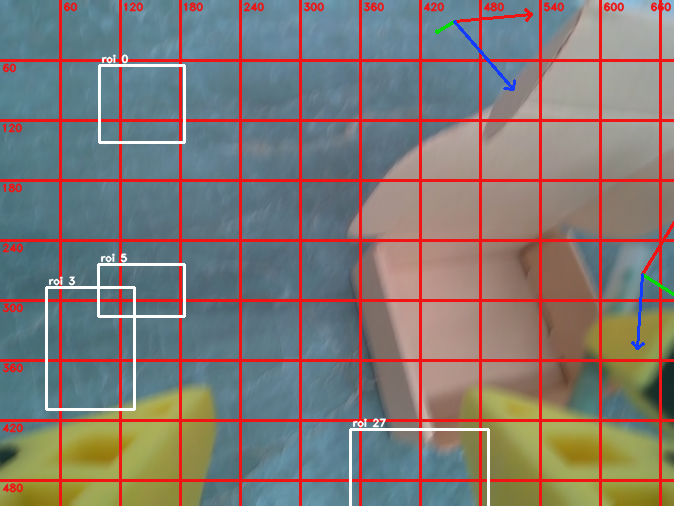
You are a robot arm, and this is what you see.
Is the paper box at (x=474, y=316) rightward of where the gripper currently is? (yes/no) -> Yes.
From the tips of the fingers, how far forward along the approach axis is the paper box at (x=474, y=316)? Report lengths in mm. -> 169
